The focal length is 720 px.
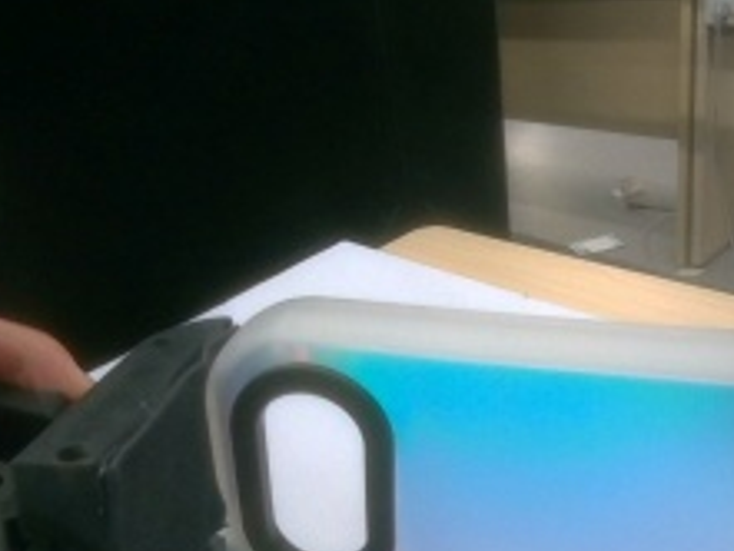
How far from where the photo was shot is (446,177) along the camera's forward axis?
1526 mm

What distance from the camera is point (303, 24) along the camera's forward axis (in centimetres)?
137.5

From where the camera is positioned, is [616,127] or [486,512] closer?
[486,512]

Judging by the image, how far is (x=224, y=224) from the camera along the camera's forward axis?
1305 mm

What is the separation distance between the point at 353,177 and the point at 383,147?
0.341ft

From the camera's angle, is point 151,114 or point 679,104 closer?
point 151,114

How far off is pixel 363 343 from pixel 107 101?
1131mm

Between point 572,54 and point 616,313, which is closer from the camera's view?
point 616,313

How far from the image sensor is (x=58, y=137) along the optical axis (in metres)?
1.06

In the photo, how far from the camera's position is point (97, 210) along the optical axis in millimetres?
1112

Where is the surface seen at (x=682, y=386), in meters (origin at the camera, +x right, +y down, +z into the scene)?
(0.032, 0.011, 0.069)

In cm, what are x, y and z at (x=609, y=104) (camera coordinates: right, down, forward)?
(59.6, -41.8, 173.7)

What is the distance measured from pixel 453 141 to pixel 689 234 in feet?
2.25

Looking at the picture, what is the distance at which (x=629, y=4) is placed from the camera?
1585 mm

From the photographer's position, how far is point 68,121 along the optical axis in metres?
1.06

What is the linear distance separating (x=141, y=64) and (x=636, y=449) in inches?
46.64

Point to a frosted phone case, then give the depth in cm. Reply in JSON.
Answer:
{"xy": [549, 509], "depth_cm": 7.6}

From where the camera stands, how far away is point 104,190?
111.8cm
